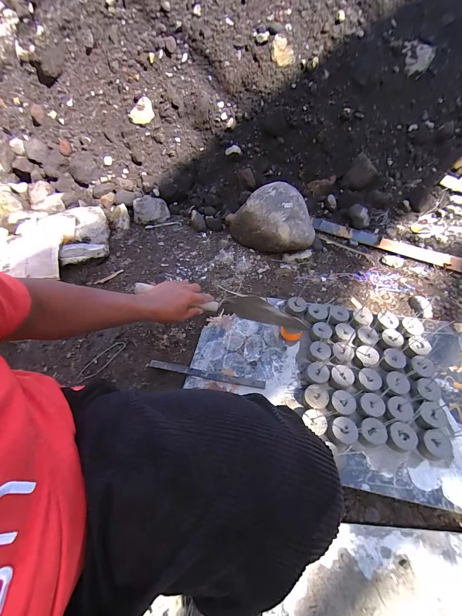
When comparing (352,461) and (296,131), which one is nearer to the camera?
(352,461)

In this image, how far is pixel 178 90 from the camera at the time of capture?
106.2 cm

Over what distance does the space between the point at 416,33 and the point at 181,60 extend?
1.117 m

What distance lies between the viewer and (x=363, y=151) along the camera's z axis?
3.779ft

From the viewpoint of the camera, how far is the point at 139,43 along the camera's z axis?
1.045 metres

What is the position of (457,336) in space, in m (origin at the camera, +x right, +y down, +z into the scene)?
(0.596, 0.074, 0.718)

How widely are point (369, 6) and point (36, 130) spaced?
1.580 m

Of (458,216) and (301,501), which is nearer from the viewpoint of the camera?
(301,501)

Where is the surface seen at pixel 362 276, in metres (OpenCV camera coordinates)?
(0.440, -0.104, 0.913)

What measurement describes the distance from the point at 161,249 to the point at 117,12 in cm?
92.4

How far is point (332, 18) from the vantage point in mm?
1165

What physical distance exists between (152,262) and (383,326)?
29.06 inches

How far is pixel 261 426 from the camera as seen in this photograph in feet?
0.804

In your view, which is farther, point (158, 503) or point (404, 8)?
point (404, 8)

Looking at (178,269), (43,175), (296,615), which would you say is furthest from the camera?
(43,175)

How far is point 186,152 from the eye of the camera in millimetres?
1088

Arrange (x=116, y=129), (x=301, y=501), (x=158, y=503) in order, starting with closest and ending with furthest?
1. (x=301, y=501)
2. (x=158, y=503)
3. (x=116, y=129)

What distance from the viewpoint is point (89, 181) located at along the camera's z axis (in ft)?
3.733

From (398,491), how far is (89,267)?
1027 millimetres

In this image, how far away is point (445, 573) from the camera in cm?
47.3

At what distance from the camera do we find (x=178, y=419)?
267mm

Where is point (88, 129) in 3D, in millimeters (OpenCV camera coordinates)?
(-589, -739, 1130)

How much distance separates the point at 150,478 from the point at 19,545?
0.346 ft
